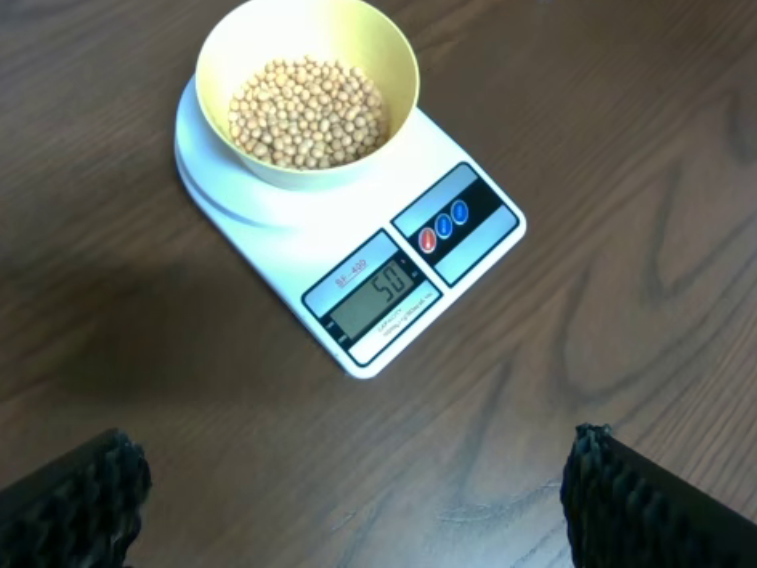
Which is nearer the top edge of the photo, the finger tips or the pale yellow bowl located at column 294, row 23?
The pale yellow bowl located at column 294, row 23

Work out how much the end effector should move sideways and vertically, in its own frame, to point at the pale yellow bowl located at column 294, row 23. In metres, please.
Left: 0.040 m / up: 0.073 m

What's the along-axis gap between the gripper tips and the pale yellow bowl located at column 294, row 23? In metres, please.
Approximately 0.278 m

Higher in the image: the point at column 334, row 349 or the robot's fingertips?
The point at column 334, row 349

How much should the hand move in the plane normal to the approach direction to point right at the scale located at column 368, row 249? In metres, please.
Right: 0.005 m / down: 0.051 m

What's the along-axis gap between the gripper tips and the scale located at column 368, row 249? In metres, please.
Approximately 0.223 m

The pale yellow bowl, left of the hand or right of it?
Left

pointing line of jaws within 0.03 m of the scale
Nope

